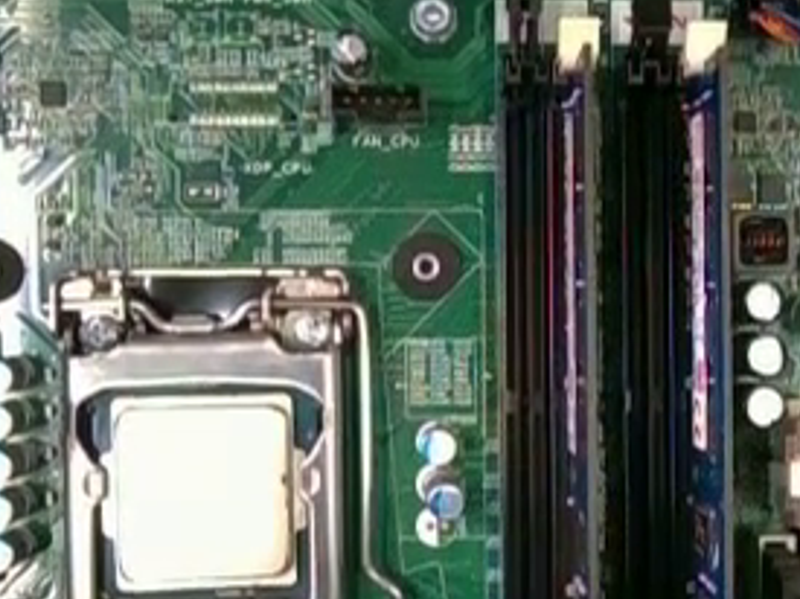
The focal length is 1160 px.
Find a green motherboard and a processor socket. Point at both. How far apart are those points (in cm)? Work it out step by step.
Green motherboard: pixel (411, 199), depth ≈ 20.2 cm
Processor socket: pixel (208, 492), depth ≈ 19.4 cm
Gap across the image ≈ 6.0 cm
Depth gap = 20.2 - 19.4 = 0.8 cm
Distance = sqrt(gap across the image^2 + depth gap^2) = sqrt(6.0^2 + 0.8^2) = 6.1 cm
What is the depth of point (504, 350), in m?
0.20
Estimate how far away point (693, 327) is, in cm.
19.0
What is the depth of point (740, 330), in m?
0.20
